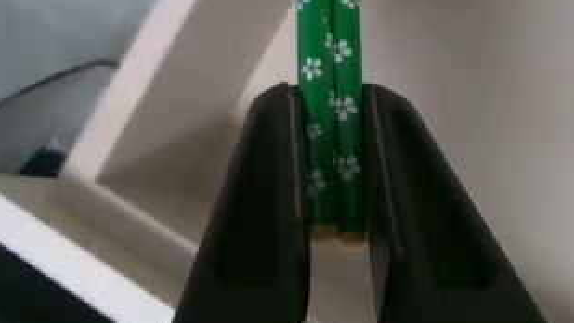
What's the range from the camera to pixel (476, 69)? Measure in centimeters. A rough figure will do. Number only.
38
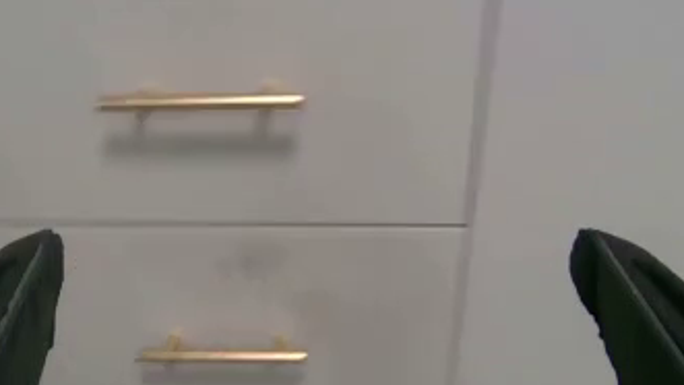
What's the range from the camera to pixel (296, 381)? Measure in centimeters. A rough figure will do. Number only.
64
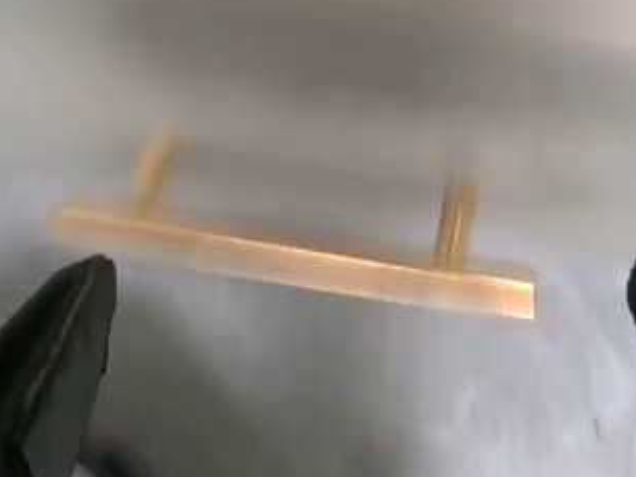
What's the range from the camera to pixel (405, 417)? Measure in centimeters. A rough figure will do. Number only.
62
